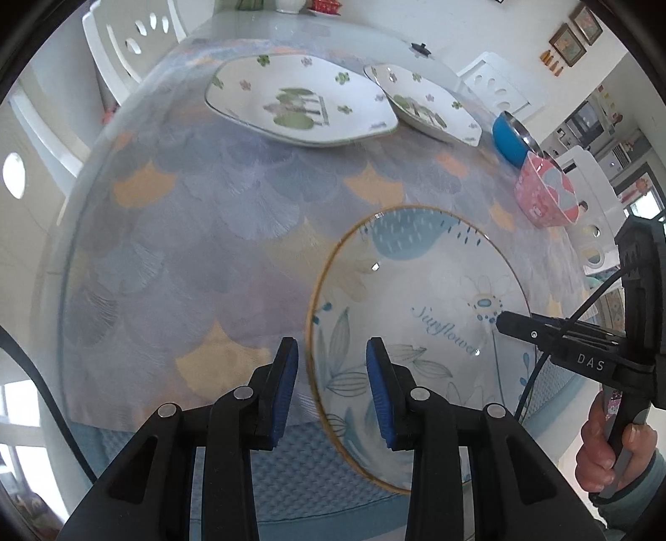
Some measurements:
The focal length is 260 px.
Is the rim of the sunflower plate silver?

No, it's gold-brown.

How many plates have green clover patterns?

Two plates

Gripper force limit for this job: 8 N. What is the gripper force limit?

The gripper force limit is 8 N.

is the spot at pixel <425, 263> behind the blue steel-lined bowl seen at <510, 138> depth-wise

no

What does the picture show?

A gripper with blue-tipped fingers is near a gold-rimmed floral plate on a dining table with other dishes, while a hand holds another black device on the right.

